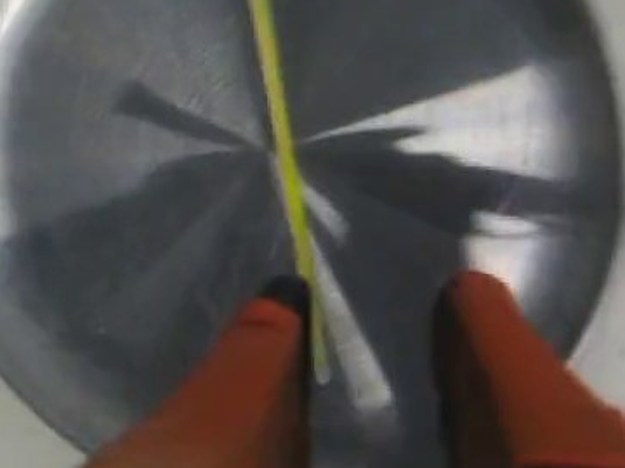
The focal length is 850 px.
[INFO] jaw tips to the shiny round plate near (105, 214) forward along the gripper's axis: 18.9 cm
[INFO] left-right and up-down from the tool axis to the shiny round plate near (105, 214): 10.1 cm left, 7.6 cm down
